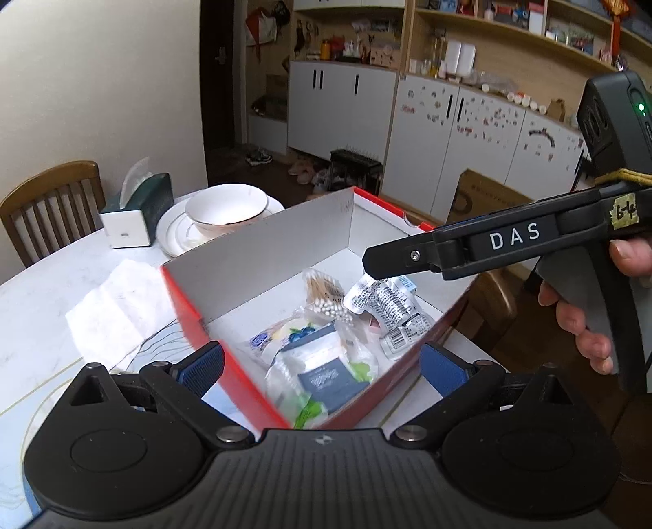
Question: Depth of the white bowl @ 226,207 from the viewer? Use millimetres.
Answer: 429 millimetres.

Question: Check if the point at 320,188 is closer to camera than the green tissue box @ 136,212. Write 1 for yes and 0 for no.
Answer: 0

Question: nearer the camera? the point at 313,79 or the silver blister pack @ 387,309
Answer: The silver blister pack @ 387,309.

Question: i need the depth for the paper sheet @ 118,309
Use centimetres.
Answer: 34.4 centimetres.

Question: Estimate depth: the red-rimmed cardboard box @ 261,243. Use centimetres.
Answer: 34.8 centimetres.

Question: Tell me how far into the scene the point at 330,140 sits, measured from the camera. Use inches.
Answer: 87.3 inches.

